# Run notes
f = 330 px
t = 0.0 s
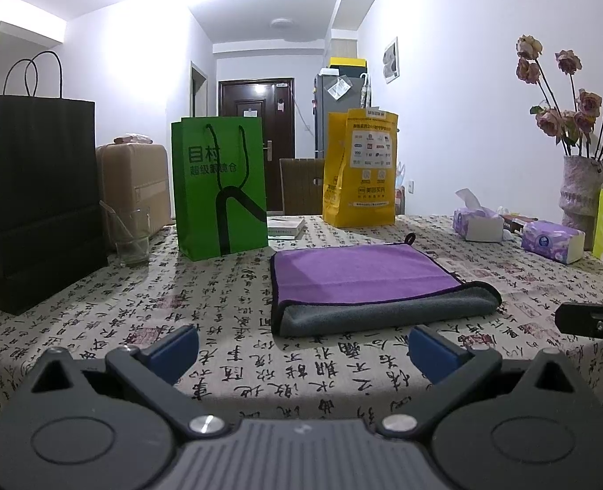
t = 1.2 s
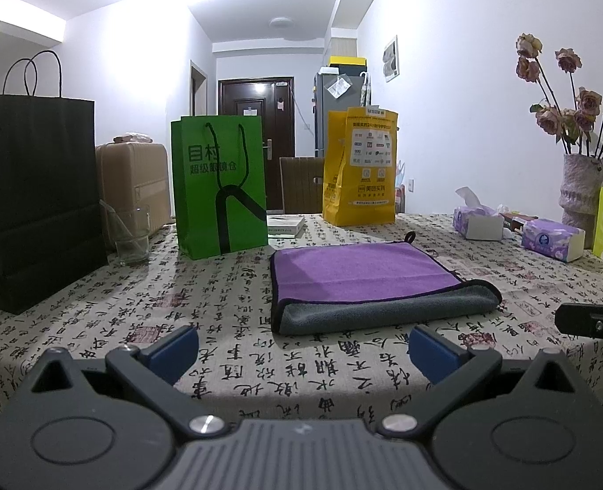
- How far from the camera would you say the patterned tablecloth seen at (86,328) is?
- 33.9 cm.
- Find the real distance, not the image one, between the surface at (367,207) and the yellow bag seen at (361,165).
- The distance is about 11.4 cm.
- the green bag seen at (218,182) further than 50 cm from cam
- Yes
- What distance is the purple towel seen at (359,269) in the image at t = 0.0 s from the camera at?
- I'd estimate 53.8 cm.
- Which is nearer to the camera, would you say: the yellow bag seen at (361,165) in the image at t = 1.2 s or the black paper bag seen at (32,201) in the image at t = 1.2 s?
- I'd say the black paper bag.
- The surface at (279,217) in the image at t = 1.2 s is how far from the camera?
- 85.7 cm, roughly.
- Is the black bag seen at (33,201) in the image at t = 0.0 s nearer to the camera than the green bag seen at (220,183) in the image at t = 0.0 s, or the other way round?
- That's the black bag.
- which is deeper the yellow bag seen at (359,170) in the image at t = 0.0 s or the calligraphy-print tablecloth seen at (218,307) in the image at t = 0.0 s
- The yellow bag lies farther out.
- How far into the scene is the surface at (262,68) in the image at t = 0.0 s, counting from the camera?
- 461.2 cm, roughly.
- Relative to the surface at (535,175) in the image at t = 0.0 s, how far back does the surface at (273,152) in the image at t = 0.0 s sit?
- Around 386.1 cm, I think.
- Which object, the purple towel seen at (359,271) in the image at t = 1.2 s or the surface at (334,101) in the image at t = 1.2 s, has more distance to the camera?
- The surface at (334,101) in the image at t = 1.2 s sits farther back.
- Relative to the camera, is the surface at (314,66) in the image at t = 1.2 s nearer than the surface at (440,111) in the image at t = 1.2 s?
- No
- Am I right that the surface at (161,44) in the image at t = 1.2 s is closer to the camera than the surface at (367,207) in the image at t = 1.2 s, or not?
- No
